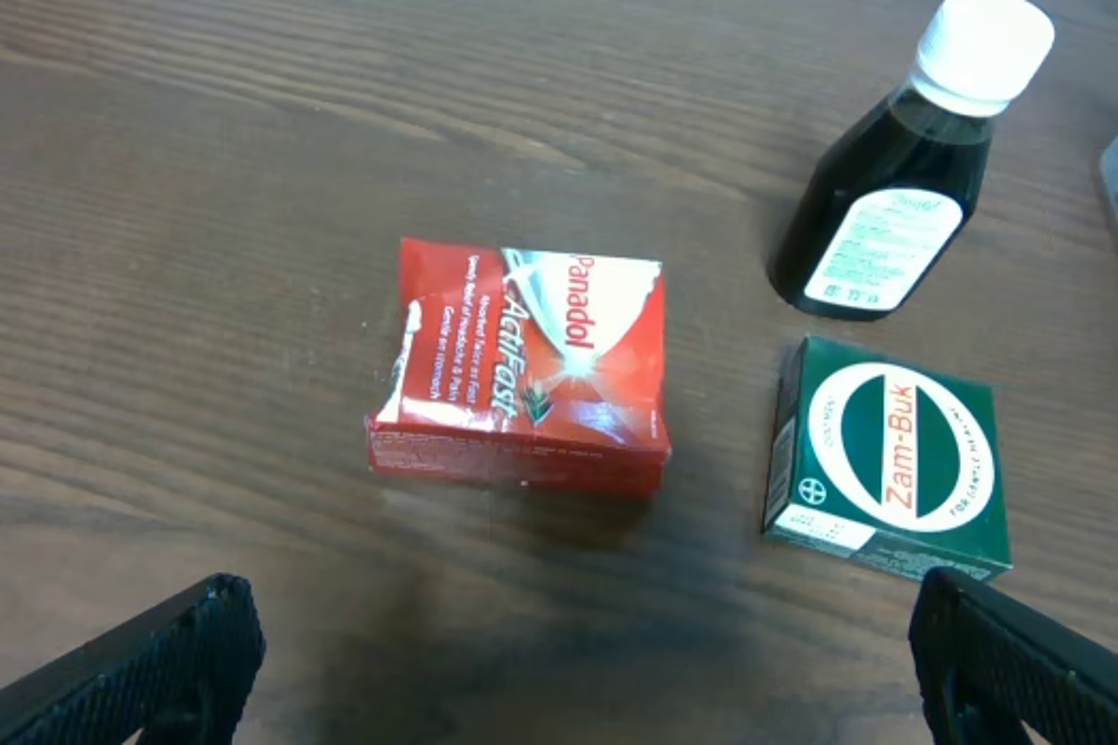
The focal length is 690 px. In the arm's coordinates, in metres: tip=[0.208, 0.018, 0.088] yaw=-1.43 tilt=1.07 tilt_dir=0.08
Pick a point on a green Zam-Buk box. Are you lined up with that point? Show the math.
Green Zam-Buk box: pixel (884, 471)
Spot straight below the gripper: (522, 717)
Gap right in the image ≈ 0.100 m
Gap up in the image ≈ 0.063 m
Image right, in the arm's axes = (cos(yaw), sin(yaw)) = (cos(-1.43), sin(-1.43)) = (0.140, -0.990)
Image up, in the arm's axes = (-sin(yaw), cos(yaw)) = (0.990, 0.140)
Move = gap right · image right + gap up · image up = 0.100 · (0.140, -0.990) + 0.063 · (0.990, 0.140) = (0.076, -0.090) m
New position = tip + move = (0.208, 0.018) + (0.076, -0.090) = (0.284, -0.072) m
Distance to move = √(0.076² + (-0.090)²) = 0.118 m
Lined up (within 0.02 m)? 0.118 ≥ 0.02, so no
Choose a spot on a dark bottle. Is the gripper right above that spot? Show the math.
Dark bottle: pixel (889, 201)
Spot straight below the gripper: (522, 717)
Gap right in the image ≈ 0.103 m
Gap up in the image ≈ 0.138 m
Image right, in the arm's axes = (cos(yaw), sin(yaw)) = (cos(-1.43), sin(-1.43)) = (0.140, -0.990)
Image up, in the arm's axes = (-sin(yaw), cos(yaw)) = (0.990, 0.140)
Move = gap right · image right + gap up · image up = 0.103 · (0.140, -0.990) + 0.138 · (0.990, 0.140) = (0.151, -0.083) m
New position = tip + move = (0.208, 0.018) + (0.151, -0.083) = (0.359, -0.065) m
Distance to move = √(0.151² + (-0.083)²) = 0.172 m
Lined up (within 0.02 m)? 0.172 ≥ 0.02, so no
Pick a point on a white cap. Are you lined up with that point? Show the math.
White cap: pixel (987, 39)
Spot straight below the gripper: (522, 717)
Gap right in the image ≈ 0.108 m
Gap up in the image ≈ 0.146 m
Image right, in the arm's axes = (cos(yaw), sin(yaw)) = (cos(-1.43), sin(-1.43)) = (0.140, -0.990)
Image up, in the arm's axes = (-sin(yaw), cos(yaw)) = (0.990, 0.140)
Move = gap right · image right + gap up · image up = 0.108 · (0.140, -0.990) + 0.146 · (0.990, 0.140) = (0.160, -0.086) m
New position = tip + move = (0.208, 0.018) + (0.160, -0.086) = (0.368, -0.068) m
Distance to move = √(0.160² + (-0.086)²) = 0.182 m
Lined up (within 0.02 m)? 0.182 ≥ 0.02, so no
